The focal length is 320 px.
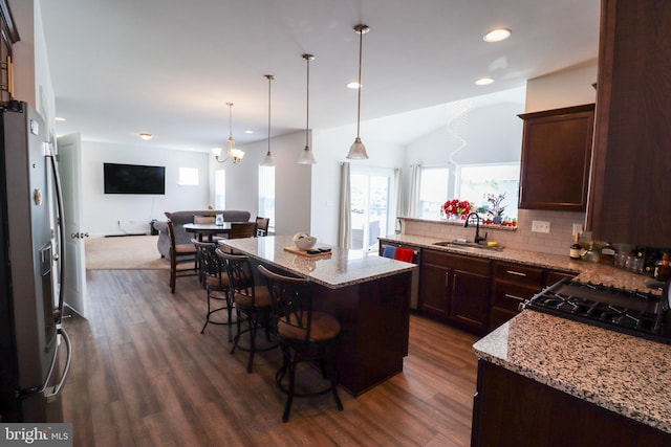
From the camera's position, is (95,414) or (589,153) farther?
(589,153)

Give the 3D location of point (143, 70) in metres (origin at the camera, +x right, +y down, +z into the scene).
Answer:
(-2.02, -1.61, 3.38)

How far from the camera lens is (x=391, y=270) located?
2330 mm

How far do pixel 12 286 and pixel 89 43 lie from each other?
8.14ft

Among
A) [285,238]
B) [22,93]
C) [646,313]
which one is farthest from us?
[285,238]

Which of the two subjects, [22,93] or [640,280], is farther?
[640,280]

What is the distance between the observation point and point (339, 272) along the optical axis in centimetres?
222

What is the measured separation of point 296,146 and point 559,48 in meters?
4.82

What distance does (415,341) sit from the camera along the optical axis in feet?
10.4

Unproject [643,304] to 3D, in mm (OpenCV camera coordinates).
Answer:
(1563, 410, 1635)

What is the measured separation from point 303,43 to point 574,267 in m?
2.88

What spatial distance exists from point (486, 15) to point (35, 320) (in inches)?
120

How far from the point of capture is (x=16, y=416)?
1339mm

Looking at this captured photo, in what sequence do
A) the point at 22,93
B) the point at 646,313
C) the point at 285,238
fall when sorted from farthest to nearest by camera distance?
the point at 285,238 → the point at 22,93 → the point at 646,313

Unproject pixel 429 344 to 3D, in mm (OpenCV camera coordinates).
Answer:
(906, 1174, 3107)

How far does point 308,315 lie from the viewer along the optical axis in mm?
1961

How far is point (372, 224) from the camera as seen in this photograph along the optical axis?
800cm

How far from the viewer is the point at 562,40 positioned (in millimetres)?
2514

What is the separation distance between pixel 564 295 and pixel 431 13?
1.97 m

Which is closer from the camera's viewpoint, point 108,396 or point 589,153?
point 108,396

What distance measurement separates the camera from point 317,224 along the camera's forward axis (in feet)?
21.4

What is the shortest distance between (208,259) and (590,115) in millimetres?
3687

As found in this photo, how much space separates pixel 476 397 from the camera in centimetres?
120
